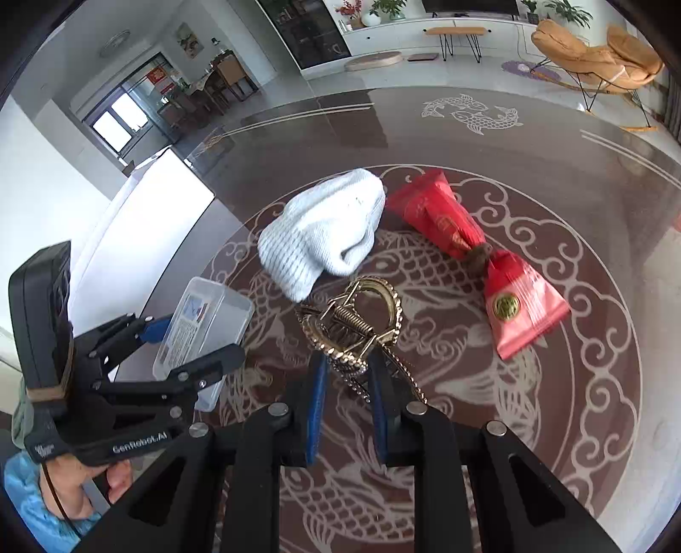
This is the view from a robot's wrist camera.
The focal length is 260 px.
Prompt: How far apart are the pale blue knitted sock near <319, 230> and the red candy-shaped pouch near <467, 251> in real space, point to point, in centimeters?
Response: 7.9 centimeters

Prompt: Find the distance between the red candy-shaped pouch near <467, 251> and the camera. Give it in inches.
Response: 4.8 inches

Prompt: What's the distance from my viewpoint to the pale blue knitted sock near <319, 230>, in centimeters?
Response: 13.8 centimeters

